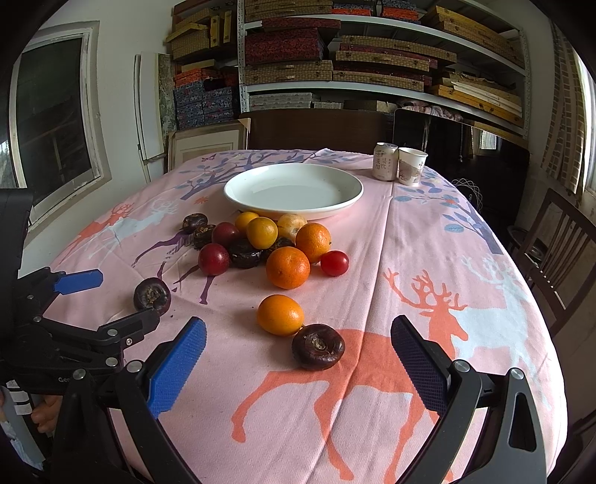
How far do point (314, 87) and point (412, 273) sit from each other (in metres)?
1.270

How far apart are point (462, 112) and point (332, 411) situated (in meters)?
1.635

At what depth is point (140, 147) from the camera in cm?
116.1

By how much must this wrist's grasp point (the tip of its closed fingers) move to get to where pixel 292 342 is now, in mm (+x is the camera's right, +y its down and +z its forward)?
(-6, 34, 44)

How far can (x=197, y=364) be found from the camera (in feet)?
0.544

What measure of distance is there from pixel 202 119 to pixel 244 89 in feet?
1.393

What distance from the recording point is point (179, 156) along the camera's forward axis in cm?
136.0

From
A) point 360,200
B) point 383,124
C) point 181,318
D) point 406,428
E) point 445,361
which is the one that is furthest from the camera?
point 383,124

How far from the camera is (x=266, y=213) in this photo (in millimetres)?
321

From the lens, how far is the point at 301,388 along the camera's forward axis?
0.153 m

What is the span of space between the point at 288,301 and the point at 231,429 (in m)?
0.117

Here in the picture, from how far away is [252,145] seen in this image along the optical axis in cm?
131.4

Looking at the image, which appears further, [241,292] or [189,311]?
[241,292]

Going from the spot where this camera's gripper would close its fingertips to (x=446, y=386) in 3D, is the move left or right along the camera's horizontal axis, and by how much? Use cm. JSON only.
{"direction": "right", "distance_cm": 5.0}

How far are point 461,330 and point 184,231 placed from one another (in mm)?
411

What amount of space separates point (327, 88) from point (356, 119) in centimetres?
25.5

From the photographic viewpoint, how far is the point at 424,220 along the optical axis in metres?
0.348

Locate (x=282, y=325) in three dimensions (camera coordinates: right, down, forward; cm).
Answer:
(-1.4, 5.9, 18.3)

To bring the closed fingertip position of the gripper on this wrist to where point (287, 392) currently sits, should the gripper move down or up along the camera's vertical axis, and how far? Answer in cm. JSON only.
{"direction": "down", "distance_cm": 6.8}

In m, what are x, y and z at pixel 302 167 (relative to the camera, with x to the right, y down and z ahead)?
(0.007, -0.200, 0.508)

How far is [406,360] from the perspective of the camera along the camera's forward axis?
0.289 ft

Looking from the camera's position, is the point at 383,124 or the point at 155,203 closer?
the point at 155,203

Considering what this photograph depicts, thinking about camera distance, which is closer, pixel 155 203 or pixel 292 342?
pixel 292 342

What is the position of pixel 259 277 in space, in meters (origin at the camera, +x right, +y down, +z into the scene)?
(-0.046, 0.027, 0.260)

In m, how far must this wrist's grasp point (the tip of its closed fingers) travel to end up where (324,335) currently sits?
0.056

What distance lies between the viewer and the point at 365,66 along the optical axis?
0.948 meters

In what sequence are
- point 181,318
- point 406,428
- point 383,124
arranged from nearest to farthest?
point 406,428 → point 181,318 → point 383,124
